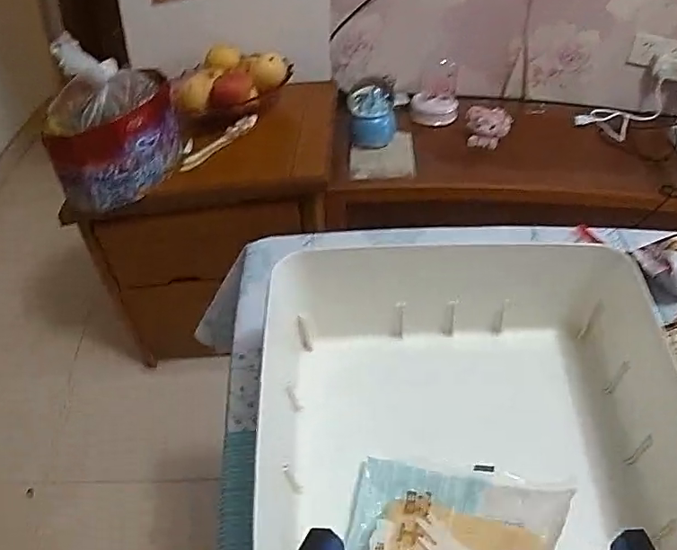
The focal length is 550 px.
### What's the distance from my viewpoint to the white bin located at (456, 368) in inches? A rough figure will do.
The white bin located at (456, 368) lies at roughly 15 inches from the camera.

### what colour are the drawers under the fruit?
brown

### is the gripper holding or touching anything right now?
It doesn't look like it's holding anything; only the two dark tips show at the bottom edge.

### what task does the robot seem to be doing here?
packing or unpacking a bin

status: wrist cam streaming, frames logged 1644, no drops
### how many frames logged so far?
1644 frames

